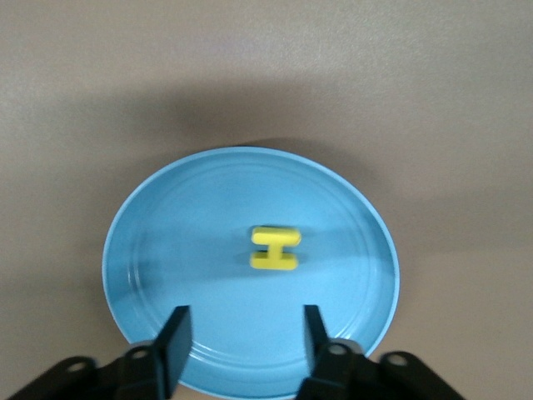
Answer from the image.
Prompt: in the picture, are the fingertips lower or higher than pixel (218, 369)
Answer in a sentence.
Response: In the picture, the fingertips appear higher than pixel (218, 369).

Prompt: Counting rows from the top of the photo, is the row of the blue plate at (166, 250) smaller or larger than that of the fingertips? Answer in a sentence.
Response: The row number is smaller for the blue plate at (166, 250).

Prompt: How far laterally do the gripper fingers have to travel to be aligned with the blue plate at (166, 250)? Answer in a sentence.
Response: To line the gripper up with the blue plate at (166, 250), it needs to move 61 mm left.

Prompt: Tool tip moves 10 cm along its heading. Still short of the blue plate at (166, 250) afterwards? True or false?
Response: False

